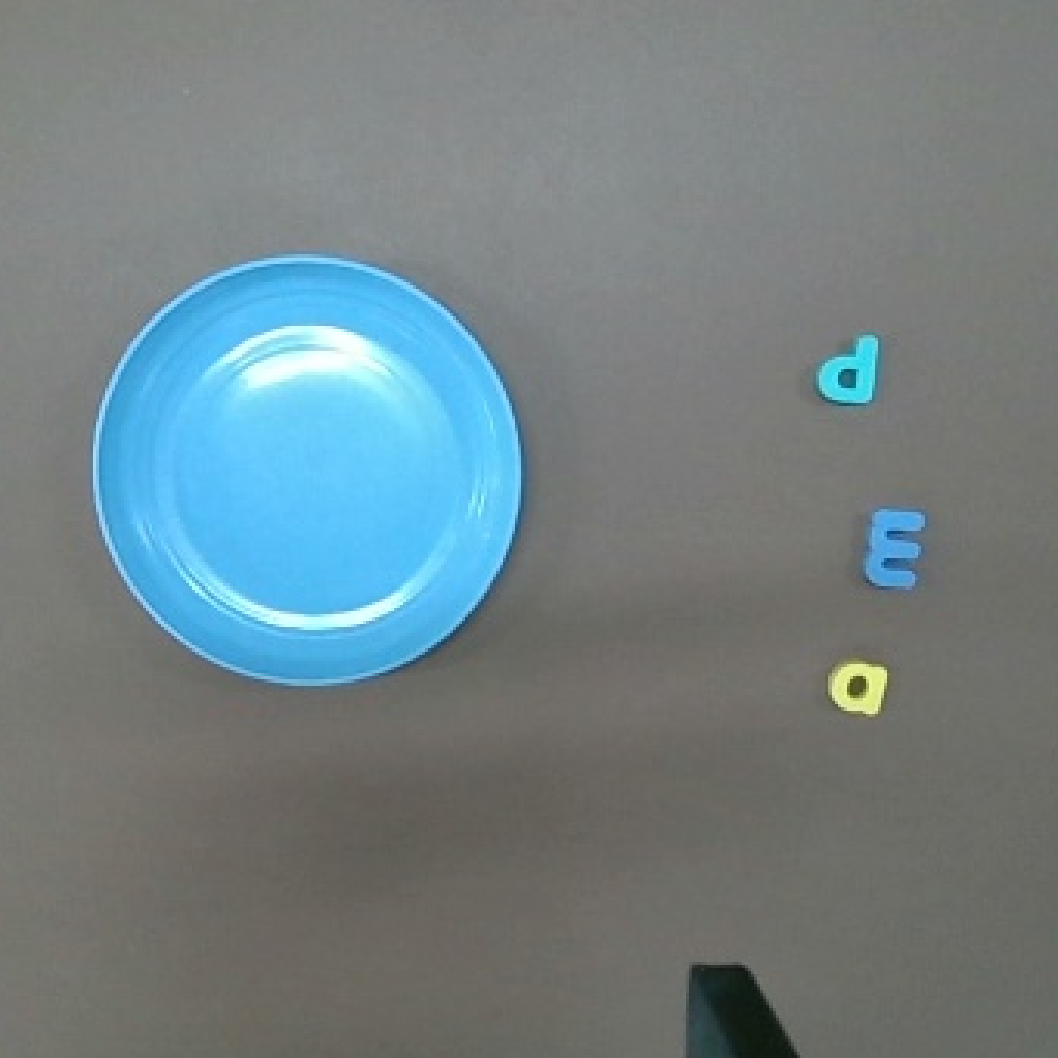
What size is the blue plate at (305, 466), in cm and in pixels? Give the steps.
Physical size ≈ 19.8 cm
Edge pixels: (94, 470), (522, 470)
Size in pixels = 522 − 94 = 428 px
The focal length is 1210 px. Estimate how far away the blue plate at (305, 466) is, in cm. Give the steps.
Distance from the camera = focal length × physical size / size in pixels = 1210 × 19.8 / 428 = 56.0 cm
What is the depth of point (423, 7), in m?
0.544
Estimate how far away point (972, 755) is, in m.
0.579
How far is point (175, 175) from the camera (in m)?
0.559
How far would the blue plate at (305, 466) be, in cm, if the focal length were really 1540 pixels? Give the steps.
Distance from the camera = focal length × physical size / size in pixels = 1540 × 19.8 / 428 = 71.2 cm
